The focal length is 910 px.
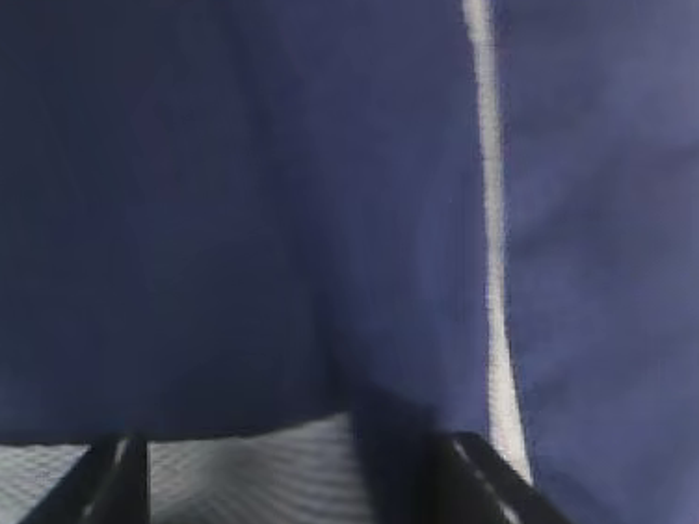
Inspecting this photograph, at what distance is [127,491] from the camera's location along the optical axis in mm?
101

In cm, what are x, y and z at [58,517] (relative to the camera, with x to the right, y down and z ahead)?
(-3.0, 2.6, 9.1)

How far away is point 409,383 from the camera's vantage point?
12.5 cm

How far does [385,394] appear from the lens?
4.88 inches

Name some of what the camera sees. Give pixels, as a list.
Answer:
- grey rope handle [13,489]

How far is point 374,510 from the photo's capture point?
12.2cm

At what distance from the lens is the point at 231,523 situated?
0.127 m

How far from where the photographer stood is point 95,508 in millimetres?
93

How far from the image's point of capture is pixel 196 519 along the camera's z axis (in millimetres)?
128

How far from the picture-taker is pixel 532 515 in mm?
96
